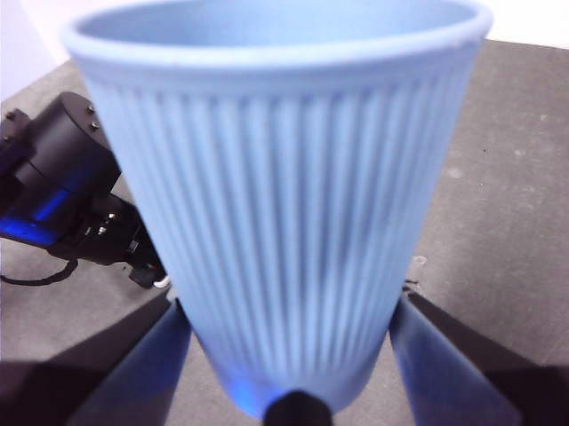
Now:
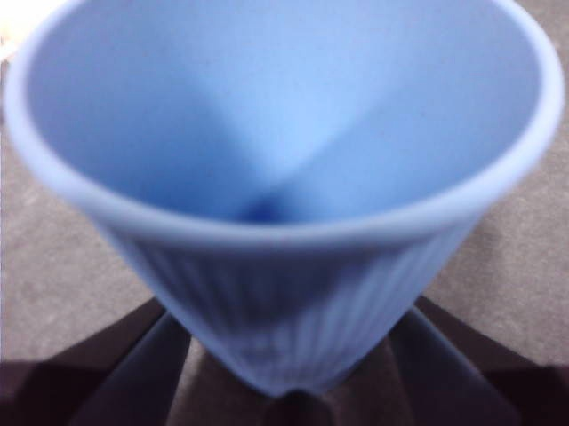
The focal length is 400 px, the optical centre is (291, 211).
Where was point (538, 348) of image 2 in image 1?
[468, 293]
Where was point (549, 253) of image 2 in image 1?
[483, 262]
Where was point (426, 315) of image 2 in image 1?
on the gripper
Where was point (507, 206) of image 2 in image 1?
[470, 242]
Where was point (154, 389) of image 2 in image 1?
on the gripper
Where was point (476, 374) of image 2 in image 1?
on the gripper
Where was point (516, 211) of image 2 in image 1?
[473, 245]
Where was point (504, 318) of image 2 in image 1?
[458, 283]
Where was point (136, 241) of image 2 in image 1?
on the gripper
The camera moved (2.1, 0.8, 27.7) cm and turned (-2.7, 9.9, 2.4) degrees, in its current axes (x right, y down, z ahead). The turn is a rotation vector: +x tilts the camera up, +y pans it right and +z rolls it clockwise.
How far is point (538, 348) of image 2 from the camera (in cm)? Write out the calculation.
In image 1: (468, 293)
Lens distortion: small
Without the rotation = (468, 293) rotated by (2.7, -9.9, -2.4) degrees = (392, 264)
Disparity in x = 392 - 538 = -146 px
Pixels from centre = 392 - 291 = 101 px
Depth = (focal length × move right - pixels from centre × move ahead) / disparity = (400 × 2.1 - 101 × 27.7) / (-146) = (840 - 2797.7) / (-146) = -1957.7 / (-146) = 13.4 cm
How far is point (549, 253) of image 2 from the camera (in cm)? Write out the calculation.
In image 1: (483, 262)
Lens distortion: small
Without the rotation = (483, 262) rotated by (2.7, -9.9, -2.4) degrees = (405, 234)
Disparity in x = 405 - 549 = -144 px
Pixels from centre = 405 - 291 = 114 px
Depth = (focal length × move right - pixels from centre × move ahead) / disparity = (400 × 2.1 - 114 × 27.7) / (-144) = (840 - 3157.8) / (-144) = -2317.8 / (-144) = 16.1 cm
